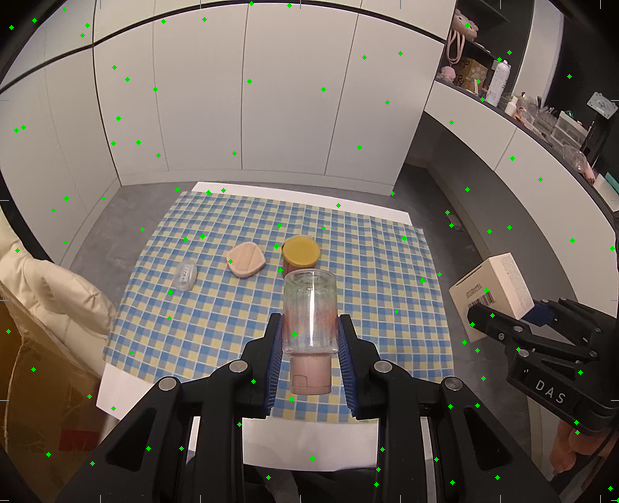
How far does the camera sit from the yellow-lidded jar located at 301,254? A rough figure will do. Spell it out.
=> Thirty-five centimetres
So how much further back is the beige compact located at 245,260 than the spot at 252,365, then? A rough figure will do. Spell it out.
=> Thirty centimetres
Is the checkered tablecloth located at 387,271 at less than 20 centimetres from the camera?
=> No
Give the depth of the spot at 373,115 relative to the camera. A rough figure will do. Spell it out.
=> Ninety-nine centimetres
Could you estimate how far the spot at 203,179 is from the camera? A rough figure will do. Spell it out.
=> One hundred twenty-six centimetres
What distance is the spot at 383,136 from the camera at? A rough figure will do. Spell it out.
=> One hundred eight centimetres
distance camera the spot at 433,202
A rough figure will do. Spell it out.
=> One hundred forty-seven centimetres
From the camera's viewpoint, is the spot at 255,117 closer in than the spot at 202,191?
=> No
